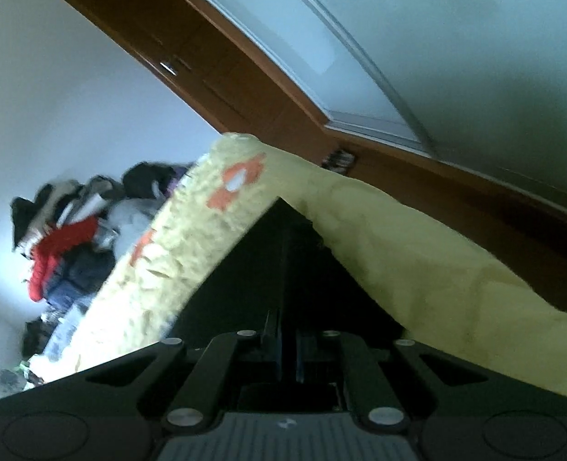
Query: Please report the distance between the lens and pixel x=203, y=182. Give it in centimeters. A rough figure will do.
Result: 47
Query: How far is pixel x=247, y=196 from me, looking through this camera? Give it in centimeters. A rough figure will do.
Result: 31
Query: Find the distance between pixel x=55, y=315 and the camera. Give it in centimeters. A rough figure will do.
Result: 169
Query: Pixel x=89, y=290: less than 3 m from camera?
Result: yes
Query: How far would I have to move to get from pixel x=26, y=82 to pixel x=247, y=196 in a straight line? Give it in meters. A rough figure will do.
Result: 2.58
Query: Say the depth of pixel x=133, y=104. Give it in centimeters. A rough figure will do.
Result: 211
